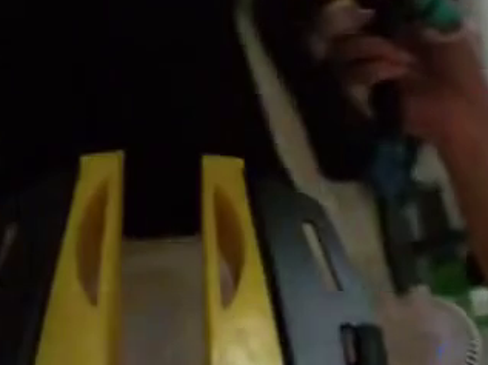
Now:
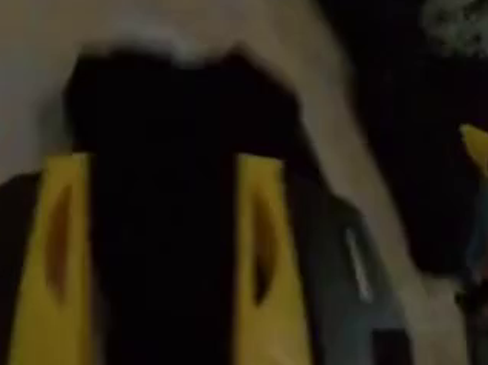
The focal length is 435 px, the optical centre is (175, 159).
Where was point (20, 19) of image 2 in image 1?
out of view
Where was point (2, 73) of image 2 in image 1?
out of view
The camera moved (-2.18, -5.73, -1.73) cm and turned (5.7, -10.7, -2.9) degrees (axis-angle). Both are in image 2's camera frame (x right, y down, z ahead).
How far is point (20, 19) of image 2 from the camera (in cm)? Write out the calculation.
Same point in image 1: out of view, so can't triangulate
Depth by eye ≈ 28.2 cm
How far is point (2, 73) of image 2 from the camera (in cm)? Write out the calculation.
Same point in image 1: out of view, so can't triangulate
Depth by eye ≈ 25.9 cm
